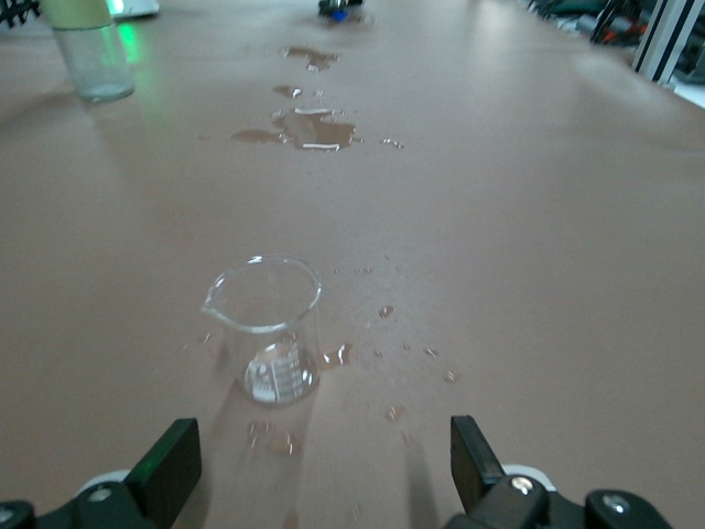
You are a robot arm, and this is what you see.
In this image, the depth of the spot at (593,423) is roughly 20.7 centimeters.
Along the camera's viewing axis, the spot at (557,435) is 20.2 centimeters out.
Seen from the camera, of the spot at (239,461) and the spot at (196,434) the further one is the spot at (239,461).
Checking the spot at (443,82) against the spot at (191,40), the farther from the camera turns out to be the spot at (191,40).
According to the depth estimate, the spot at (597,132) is 48.1 centimeters from the camera.
